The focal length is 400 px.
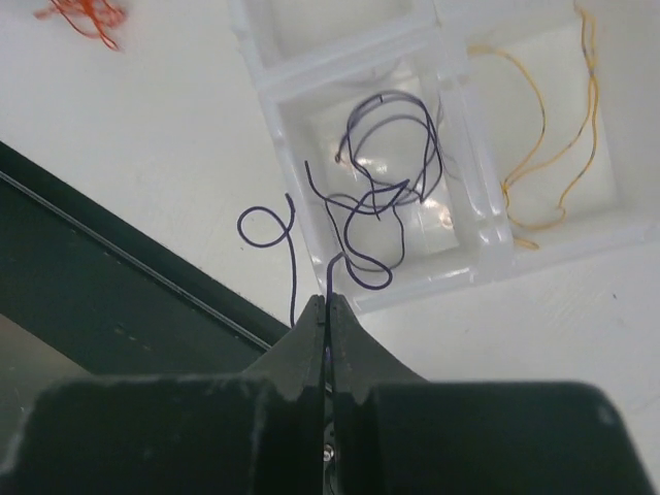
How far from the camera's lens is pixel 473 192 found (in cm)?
25.3

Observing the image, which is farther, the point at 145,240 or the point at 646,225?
the point at 145,240

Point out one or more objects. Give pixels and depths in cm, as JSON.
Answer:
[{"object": "white tray", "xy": [351, 54], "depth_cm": 24.7}]

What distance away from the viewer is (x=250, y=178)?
1.160ft

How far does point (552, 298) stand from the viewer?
1.100 ft

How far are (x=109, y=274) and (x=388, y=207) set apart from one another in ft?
0.910

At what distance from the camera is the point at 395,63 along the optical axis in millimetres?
251

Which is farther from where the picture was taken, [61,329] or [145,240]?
[61,329]

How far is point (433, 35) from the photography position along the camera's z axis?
0.237 metres

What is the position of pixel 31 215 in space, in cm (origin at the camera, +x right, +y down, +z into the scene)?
(-29.5, -3.7, 39.2)

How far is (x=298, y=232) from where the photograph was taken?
358 mm

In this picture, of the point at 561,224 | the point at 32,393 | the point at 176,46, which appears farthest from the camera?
the point at 32,393

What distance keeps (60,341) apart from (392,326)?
13.53 inches

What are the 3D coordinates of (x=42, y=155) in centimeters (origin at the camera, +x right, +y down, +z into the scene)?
(-27.5, -9.3, 38.0)

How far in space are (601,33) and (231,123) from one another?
0.951 ft

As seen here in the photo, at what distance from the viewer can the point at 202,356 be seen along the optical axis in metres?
0.395

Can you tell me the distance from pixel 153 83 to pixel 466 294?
0.329 metres

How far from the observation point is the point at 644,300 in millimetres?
324
